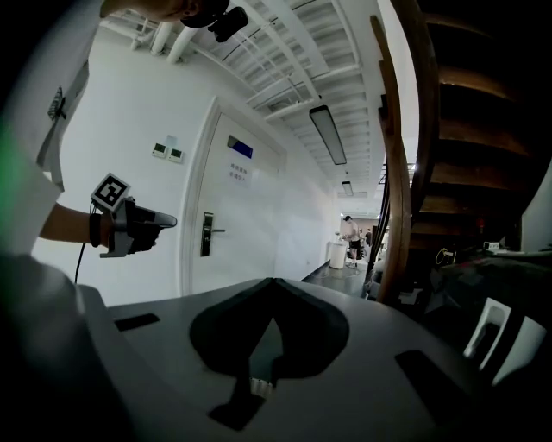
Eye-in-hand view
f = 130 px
> Give me the depth of the spot at (x=186, y=175).
A: 160.2 cm
B: 76.4 cm
B
> Does the camera see the spot at (x=241, y=264) at a greater distance than the spot at (x=289, y=226)?
A: Yes
B: No
B
> How far is the spot at (x=186, y=175) away from the spot at (x=241, y=264)?
A: 23.7 cm
B: 89.7 cm
C: 46.1 cm
D: 174.5 cm
B
